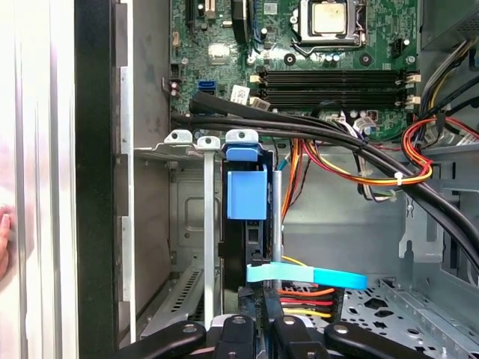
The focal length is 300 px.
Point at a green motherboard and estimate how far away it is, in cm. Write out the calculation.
Pixel: (391, 19)
Edges: (171, 56), (415, 56)
Size in the image = 415 - 171 = 244 px
True size ≈ 24.3 cm
Distance = focal length × true size / size in the image = 300 × 24.3 / 244 = 29.9 cm
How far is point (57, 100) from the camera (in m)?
0.321
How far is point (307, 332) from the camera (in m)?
0.101
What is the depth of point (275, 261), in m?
0.168
